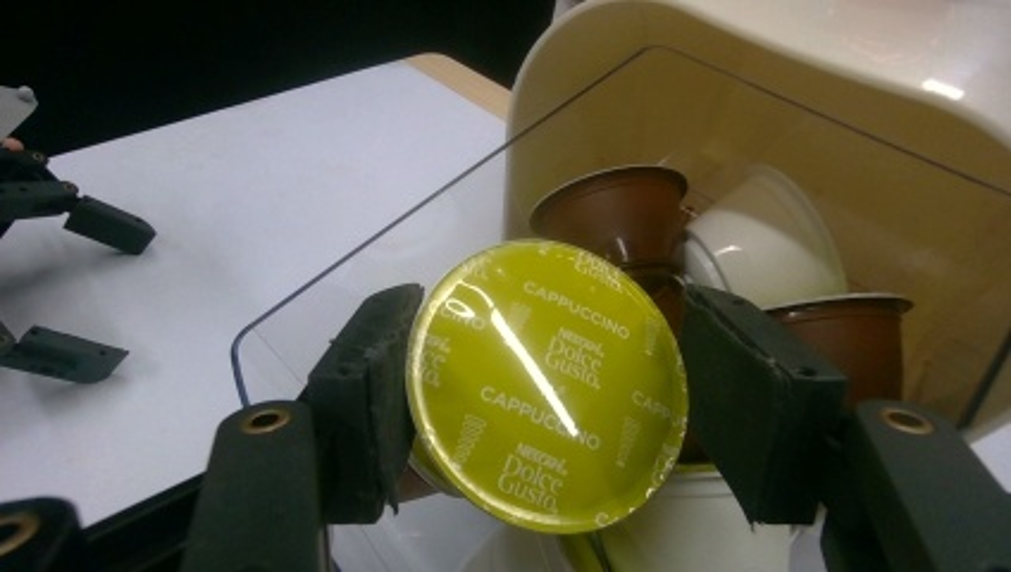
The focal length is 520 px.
Query: Judging by the image, how wide do you think the yellow-green Cappuccino coffee capsule at pixel (x=549, y=392) is? Roughly is fine. Tell me briefly.
Result: About 5 cm, judging by the image.
Query: Quick one: depth of the yellow-green Cappuccino coffee capsule at pixel (x=549, y=392)? Roughly is fine. Tell me briefly.
Result: Somewhere near 9 cm.
